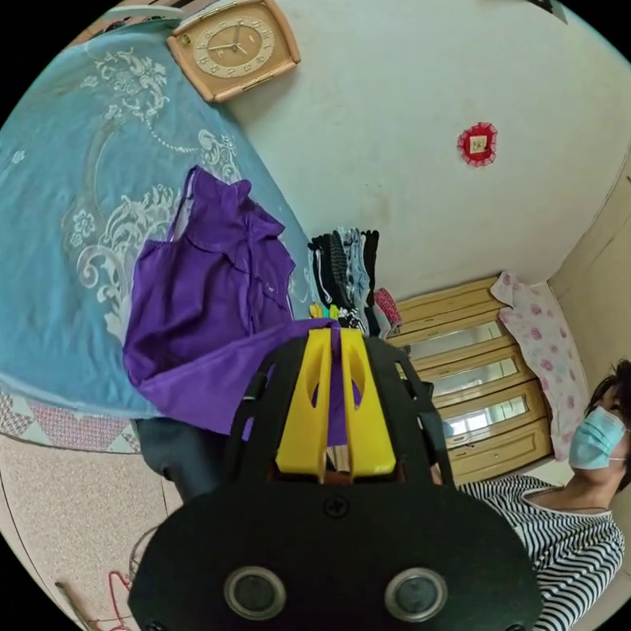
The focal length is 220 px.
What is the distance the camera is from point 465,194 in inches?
44.78

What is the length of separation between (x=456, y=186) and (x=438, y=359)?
1.498 metres

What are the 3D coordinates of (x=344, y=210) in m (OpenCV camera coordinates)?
(0.164, -0.630, 1.268)

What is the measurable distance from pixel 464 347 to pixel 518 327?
604 millimetres

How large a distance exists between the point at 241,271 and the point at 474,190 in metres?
1.507

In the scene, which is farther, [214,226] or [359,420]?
[214,226]

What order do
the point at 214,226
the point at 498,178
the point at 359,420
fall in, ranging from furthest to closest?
the point at 498,178, the point at 214,226, the point at 359,420

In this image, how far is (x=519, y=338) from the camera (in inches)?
60.35

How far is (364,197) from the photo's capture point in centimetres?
119.7

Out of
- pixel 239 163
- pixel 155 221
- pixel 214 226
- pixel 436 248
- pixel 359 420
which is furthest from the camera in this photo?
pixel 436 248

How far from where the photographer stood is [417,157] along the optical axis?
0.956 m

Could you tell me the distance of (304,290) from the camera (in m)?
1.116

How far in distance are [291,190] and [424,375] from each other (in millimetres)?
1857

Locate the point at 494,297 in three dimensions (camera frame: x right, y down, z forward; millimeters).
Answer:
(1823, -229, 1849)

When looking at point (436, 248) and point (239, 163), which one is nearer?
point (239, 163)

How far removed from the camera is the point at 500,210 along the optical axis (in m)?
1.218

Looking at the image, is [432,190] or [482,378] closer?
[432,190]

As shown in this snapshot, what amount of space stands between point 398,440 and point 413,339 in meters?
2.185

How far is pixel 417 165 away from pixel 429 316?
147.5 cm

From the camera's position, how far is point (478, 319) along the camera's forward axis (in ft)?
6.037

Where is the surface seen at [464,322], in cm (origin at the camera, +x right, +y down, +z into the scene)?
(144.4, 4.0, 189.0)

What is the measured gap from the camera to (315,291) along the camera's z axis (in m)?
1.211

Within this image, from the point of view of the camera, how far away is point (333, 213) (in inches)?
50.52
